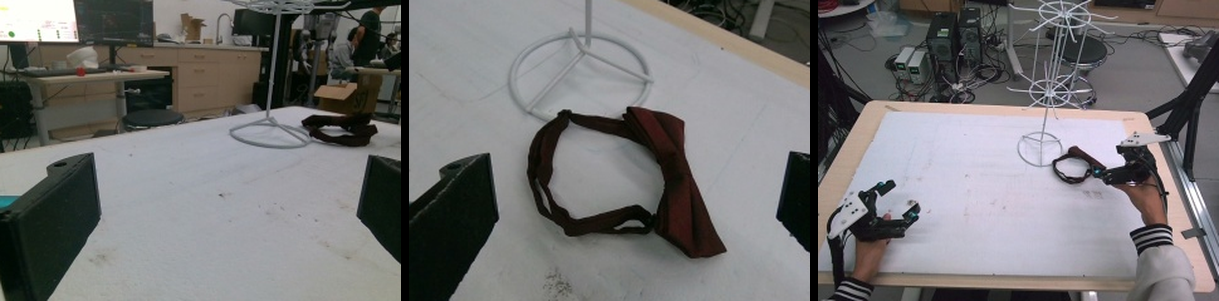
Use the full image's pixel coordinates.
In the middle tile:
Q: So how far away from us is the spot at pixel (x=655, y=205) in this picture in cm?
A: Estimated at 21.7 cm.
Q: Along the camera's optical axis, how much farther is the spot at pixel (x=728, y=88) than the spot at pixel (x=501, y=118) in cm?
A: 3.9 cm more distance.
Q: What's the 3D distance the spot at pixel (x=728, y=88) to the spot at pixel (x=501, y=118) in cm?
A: ~21.7 cm
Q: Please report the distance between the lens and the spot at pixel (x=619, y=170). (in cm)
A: About 23.2 cm from the camera.
